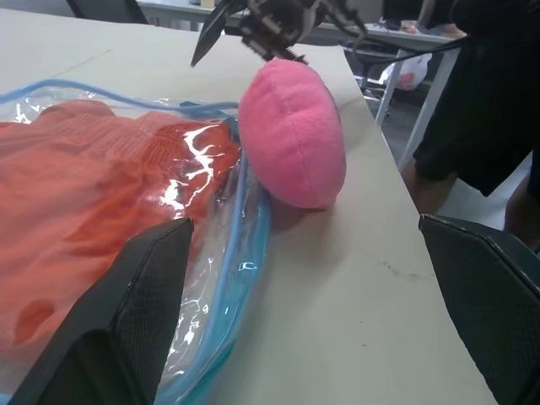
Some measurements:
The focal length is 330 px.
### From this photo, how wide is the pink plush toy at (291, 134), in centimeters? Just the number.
5.6

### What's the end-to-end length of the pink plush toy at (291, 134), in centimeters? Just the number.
8.8

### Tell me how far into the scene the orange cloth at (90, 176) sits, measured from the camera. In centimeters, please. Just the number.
18.1

